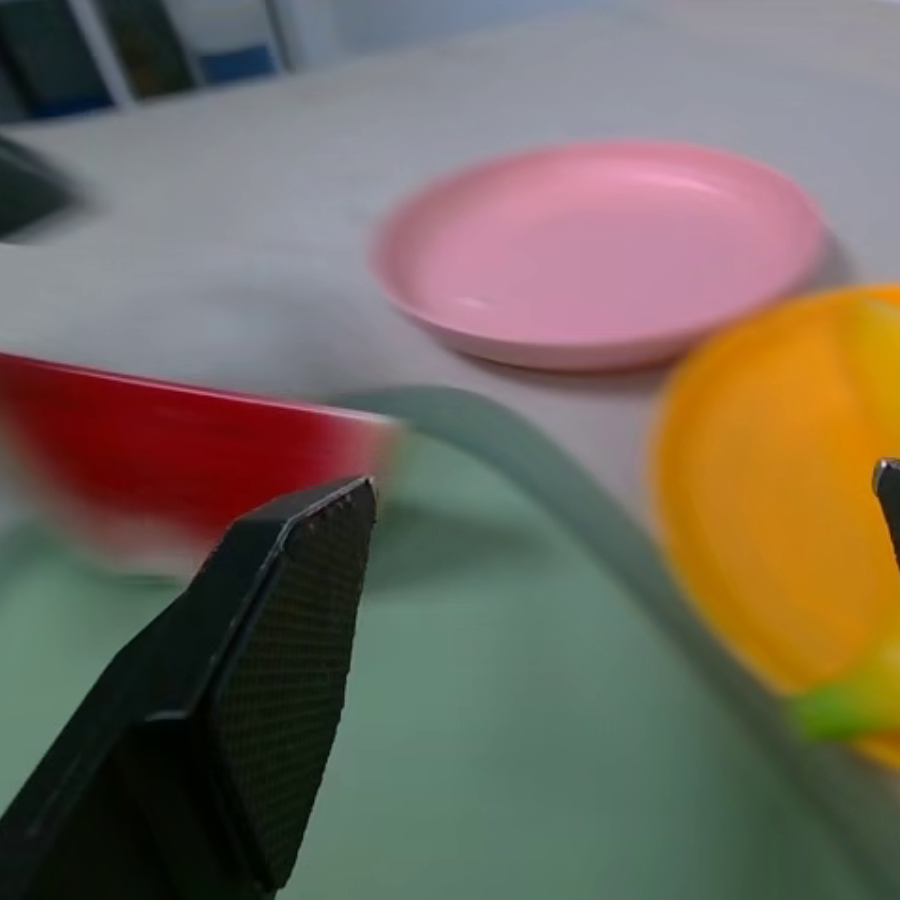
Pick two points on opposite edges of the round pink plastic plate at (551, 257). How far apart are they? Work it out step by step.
Real size ≈ 18.6 cm
Endpoints: (375, 265), (821, 246)
Size in pixels = √((821 - 375)² + (265 - 246)²) = 446 px
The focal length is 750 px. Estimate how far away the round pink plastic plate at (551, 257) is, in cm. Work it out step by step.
Depth = focal length · real size / size in pixels = 750 · 18.6 / 446 = 31.3 cm
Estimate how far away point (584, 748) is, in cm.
16.6
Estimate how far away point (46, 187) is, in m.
0.187
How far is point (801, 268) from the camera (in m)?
0.290
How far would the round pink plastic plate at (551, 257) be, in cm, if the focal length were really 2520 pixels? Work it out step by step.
Depth = focal length · real size / size in pixels = 2520 · 18.6 / 446 = 105.1 cm
